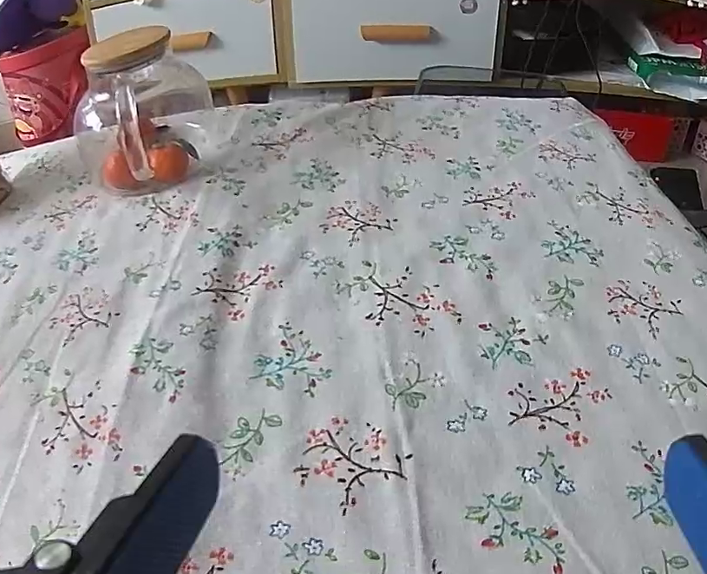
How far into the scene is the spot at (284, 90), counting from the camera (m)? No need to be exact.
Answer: Approximately 0.97 m.
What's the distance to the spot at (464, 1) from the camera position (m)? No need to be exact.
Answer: Approximately 0.80 m.
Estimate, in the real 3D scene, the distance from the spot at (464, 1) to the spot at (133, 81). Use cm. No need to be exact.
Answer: Approximately 64 cm.
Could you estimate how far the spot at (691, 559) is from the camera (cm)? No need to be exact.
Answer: Approximately 19 cm.
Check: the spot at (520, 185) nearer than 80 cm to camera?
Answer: Yes.
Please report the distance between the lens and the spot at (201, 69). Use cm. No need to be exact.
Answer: Approximately 92 cm.
